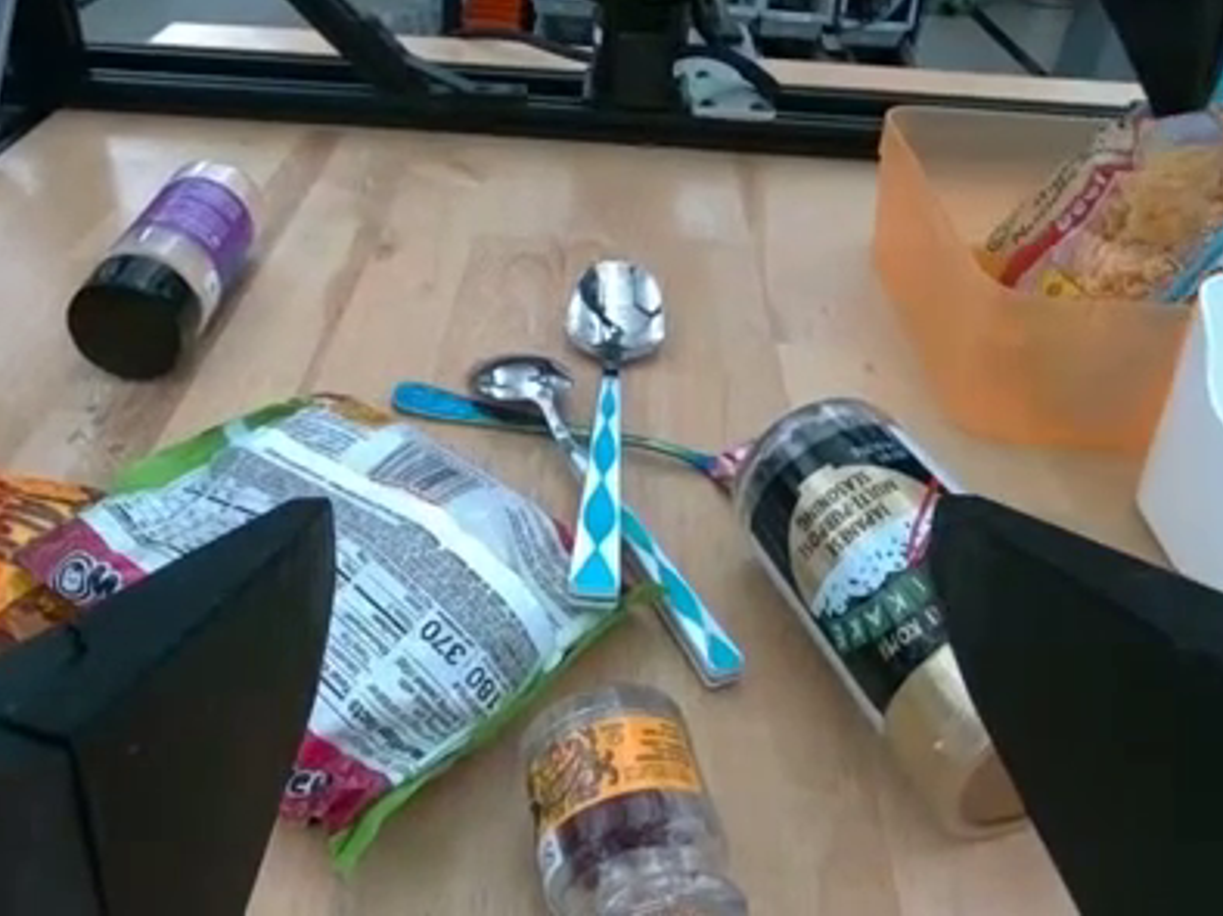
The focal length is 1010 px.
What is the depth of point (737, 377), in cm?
40.9
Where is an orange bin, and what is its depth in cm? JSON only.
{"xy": [1047, 371], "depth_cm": 35.9}
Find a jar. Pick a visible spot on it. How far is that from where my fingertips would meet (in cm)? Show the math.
Where the fingertips would meet: at (631, 534), depth: about 10.9 cm
Jar: at (628, 827), depth: about 20.8 cm
Ahead = object depth - fingertip depth = 20.8 - 10.9 = 9.9 cm
Right of the fingertips: about 0.9 cm
Down from the fingertips: about 7.8 cm
Total distance = sqrt(ahead^2 + right^2 + down^2) = sqrt(9.9^2 + 0.9^2 + 7.8^2) = 12.6 cm
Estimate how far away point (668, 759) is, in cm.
21.9
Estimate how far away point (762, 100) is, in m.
0.614
